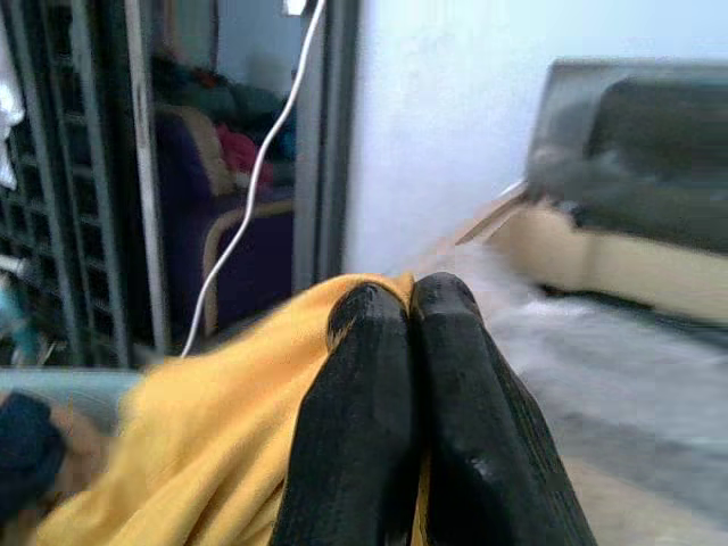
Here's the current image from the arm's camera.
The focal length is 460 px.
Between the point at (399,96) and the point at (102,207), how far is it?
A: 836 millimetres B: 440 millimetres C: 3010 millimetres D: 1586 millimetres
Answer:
A
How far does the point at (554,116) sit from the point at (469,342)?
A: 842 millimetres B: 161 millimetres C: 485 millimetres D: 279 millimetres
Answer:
C
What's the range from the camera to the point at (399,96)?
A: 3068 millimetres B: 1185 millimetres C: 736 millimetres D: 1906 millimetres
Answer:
C
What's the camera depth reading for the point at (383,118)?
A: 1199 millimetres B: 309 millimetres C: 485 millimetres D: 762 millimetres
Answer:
D
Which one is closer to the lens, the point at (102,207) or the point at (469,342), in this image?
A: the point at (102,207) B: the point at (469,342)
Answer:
B
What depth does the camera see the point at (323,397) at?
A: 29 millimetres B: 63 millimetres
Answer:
B
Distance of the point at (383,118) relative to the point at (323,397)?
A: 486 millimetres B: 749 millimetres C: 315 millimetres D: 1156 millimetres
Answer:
B
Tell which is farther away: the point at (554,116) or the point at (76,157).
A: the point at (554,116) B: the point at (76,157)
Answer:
B
